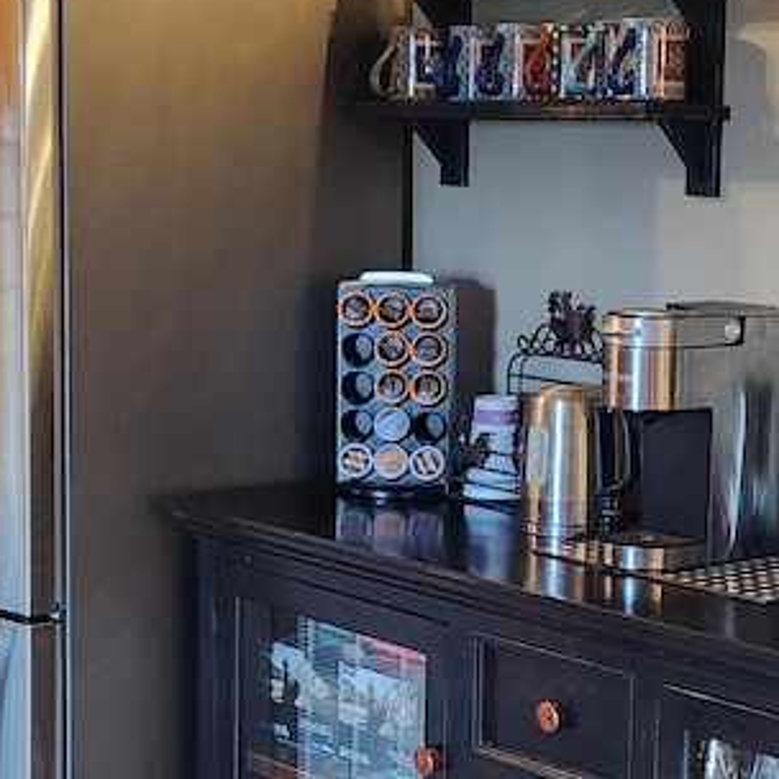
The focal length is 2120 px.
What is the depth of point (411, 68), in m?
3.061
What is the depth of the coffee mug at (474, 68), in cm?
302.1
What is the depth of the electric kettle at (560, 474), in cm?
274.0
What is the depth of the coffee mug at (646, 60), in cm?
277.7
